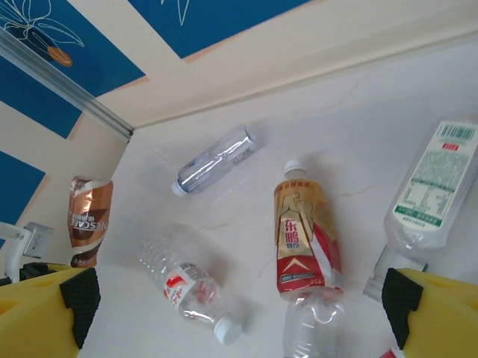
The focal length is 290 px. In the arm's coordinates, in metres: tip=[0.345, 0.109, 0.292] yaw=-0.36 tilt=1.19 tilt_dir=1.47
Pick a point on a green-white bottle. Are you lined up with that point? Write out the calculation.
Green-white bottle: at (432, 186)
Going straight down, the gripper lands: below the picture
Gap right in the picture ≈ 0.083 m
Gap up in the picture ≈ 0.132 m
Picture right, in the arm's axes = (cos(yaw), sin(yaw)) = (cos(-0.36), sin(-0.36)) = (0.936, -0.352)
Picture up, in the arm's axes = (-sin(yaw), cos(yaw)) = (0.352, 0.936)
Move = gap right * picture right + gap up * picture up = 0.083 * (0.936, -0.352) + 0.132 * (0.352, 0.936) = (0.124, 0.094) m
Goal = tip + move = (0.345, 0.109) + (0.124, 0.094) = (0.469, 0.203) m
Distance to move = sqrt(0.124^2 + 0.094^2) = 0.156 m
Lined up (within 0.02 m)? 0.156 >= 0.02, so no
